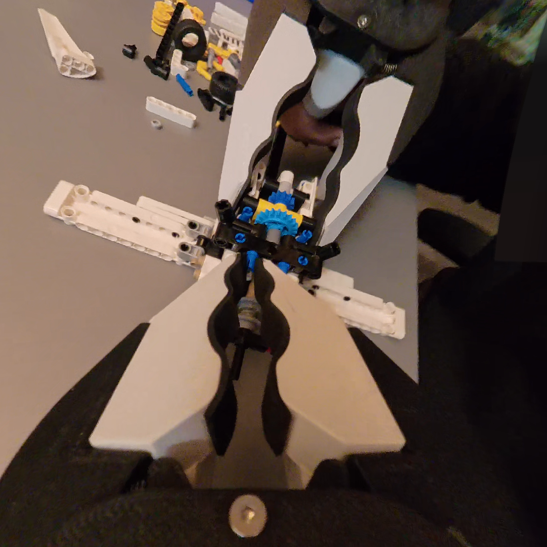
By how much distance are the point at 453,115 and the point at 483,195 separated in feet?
0.359

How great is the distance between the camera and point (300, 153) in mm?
316

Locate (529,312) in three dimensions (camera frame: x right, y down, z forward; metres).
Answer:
(0.180, 0.029, 0.239)

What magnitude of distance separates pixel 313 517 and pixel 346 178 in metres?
0.151

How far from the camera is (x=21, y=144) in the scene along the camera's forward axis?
0.193 m

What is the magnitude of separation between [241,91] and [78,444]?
0.158 meters

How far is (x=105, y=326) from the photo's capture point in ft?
0.507

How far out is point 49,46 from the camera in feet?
0.813

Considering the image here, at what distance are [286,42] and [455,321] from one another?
25.0 cm

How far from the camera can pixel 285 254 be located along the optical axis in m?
0.159

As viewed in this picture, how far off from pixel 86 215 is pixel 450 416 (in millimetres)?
272

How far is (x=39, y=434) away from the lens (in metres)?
0.060

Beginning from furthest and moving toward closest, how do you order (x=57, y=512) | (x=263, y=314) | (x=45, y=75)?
1. (x=45, y=75)
2. (x=263, y=314)
3. (x=57, y=512)

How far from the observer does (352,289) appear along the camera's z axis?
0.758ft

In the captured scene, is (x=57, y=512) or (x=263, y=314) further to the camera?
(x=263, y=314)

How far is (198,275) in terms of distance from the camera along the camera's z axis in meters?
0.177

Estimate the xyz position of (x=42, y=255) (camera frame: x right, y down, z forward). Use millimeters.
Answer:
(-121, -9, 161)

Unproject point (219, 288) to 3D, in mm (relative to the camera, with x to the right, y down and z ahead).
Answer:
(-19, 6, 111)

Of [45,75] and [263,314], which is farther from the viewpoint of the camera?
[45,75]

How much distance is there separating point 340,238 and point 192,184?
125 mm

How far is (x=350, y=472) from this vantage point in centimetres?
6.0

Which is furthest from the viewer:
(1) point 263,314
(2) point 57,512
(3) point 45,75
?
(3) point 45,75
